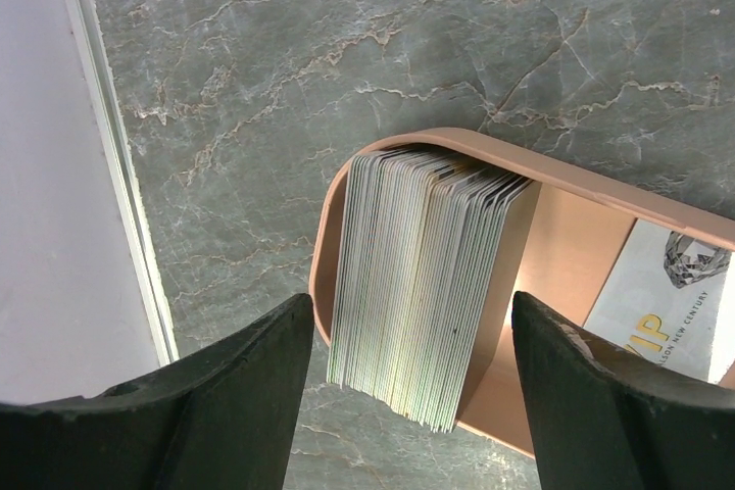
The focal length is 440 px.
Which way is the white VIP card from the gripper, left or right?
Right for the white VIP card.
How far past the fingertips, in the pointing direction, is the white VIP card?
8 mm or so.
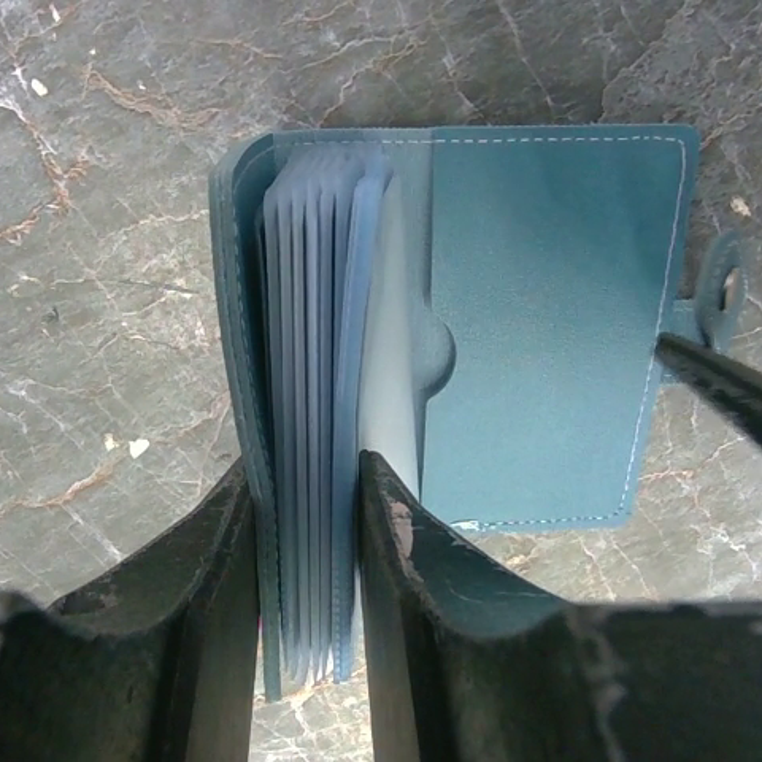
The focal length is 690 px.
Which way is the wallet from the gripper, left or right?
Right for the wallet.
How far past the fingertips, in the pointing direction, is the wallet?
44 mm or so.
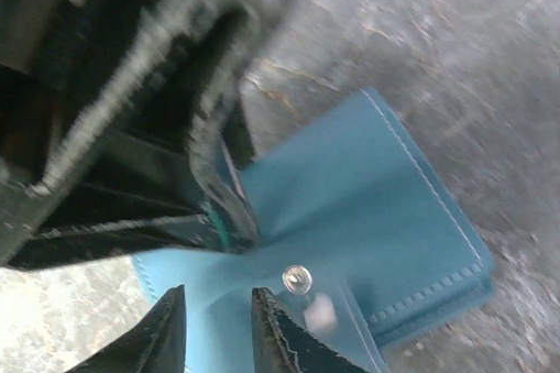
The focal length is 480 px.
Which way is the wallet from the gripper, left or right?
Right for the wallet.
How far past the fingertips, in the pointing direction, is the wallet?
17 mm or so.
